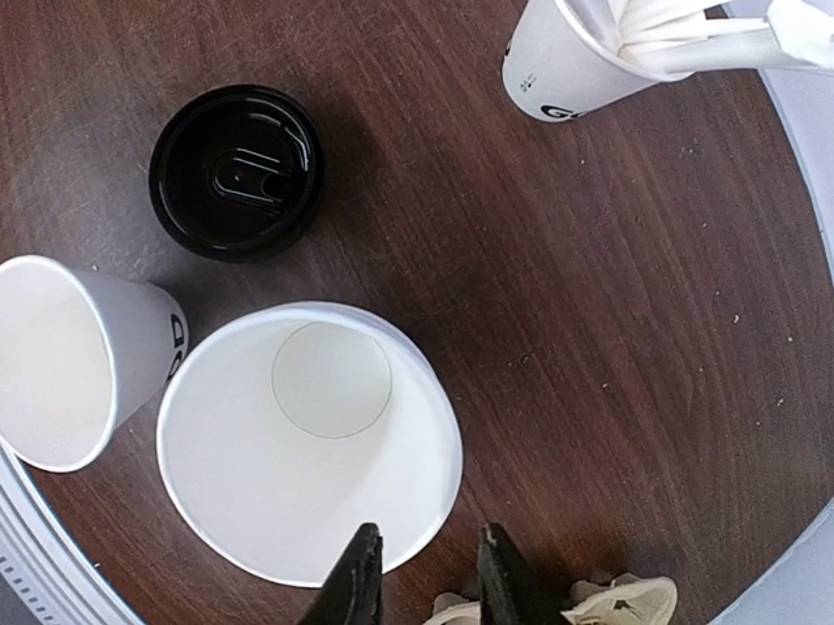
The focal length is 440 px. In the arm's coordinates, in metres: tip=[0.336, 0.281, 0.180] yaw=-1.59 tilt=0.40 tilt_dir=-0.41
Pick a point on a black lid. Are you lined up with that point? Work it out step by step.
Black lid: at (236, 175)
Spot straight below the gripper: (407, 470)
Gap right in the image ≈ -0.076 m
Gap up in the image ≈ 0.121 m
Image right, in the arm's axes = (cos(yaw), sin(yaw)) = (cos(-1.59), sin(-1.59)) = (-0.019, -1.000)
Image up, in the arm's axes = (-sin(yaw), cos(yaw)) = (1.000, -0.019)
Move = gap right × image right + gap up × image up = -0.076 × (-0.019, -1.000) + 0.121 × (1.000, -0.019) = (0.122, 0.074) m
New position = tip + move = (0.336, 0.281) + (0.122, 0.074) = (0.458, 0.355) m
Length of the move = √(0.122² + 0.074²) = 0.143 m
Lined up (within 0.02 m)? 0.143 ≥ 0.02, so no
